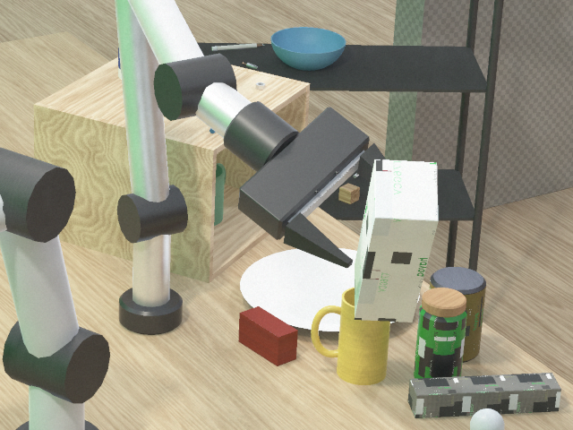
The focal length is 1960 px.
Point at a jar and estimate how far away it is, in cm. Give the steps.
Location: (440, 334)
Opposite edges: (437, 377), (445, 287)
Span in the image = √((445 - 437)² + (377 - 287)²) = 90 px
Physical span ≈ 11.6 cm
Depth = focal length × physical span / span in the image = 1960 × 11.6 / 90 = 252.6 cm
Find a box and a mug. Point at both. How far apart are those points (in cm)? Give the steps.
Box: at (483, 394), depth ≈ 246.8 cm
Mug: at (355, 343), depth ≈ 251.1 cm
Difference in the image plane ≈ 17.1 cm
Depth difference = 251.1 - 246.8 = 4.3 cm
Distance = √(difference in the image plane² + depth difference²) = √(17.1² + 4.3²) = 17.6 cm
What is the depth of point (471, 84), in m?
3.98
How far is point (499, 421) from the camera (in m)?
2.40
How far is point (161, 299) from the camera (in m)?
2.63
